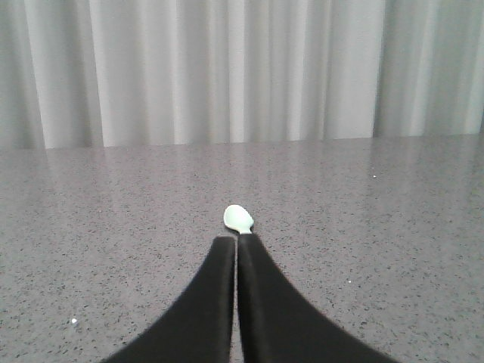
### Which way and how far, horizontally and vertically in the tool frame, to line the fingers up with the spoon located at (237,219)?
0.8 centimetres to the right and 13.7 centimetres down.

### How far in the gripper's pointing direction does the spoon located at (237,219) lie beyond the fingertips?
Approximately 26.3 centimetres.

